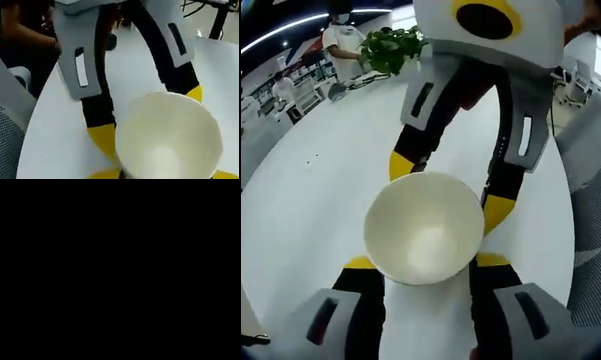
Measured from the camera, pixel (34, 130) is 23 centimetres away.
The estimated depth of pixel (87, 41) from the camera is 10 centimetres.
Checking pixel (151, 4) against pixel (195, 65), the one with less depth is pixel (151, 4).
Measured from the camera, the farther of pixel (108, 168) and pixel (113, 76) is pixel (113, 76).
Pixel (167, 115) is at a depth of 11 centimetres.
